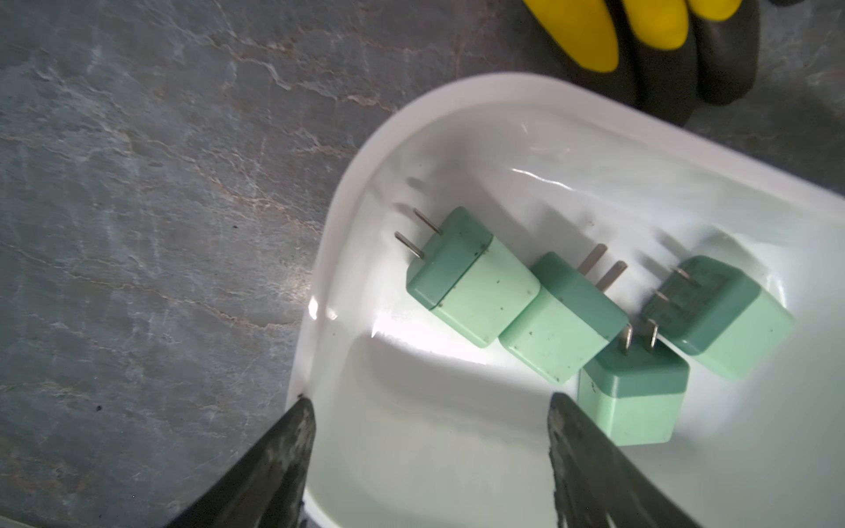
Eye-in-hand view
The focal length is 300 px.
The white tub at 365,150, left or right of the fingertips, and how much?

1.4 centimeters left.

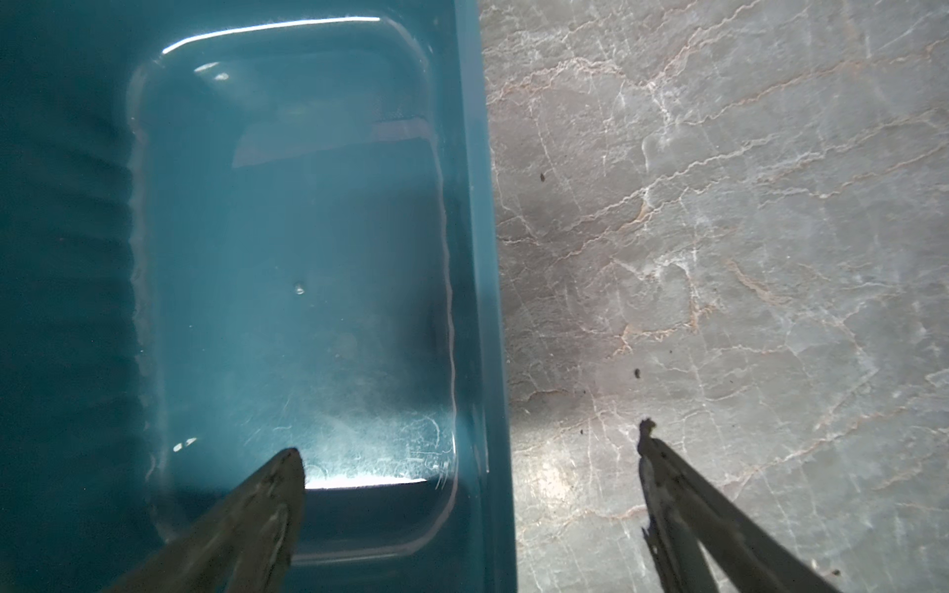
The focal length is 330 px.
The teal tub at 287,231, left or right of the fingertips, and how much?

8.2 centimeters left.

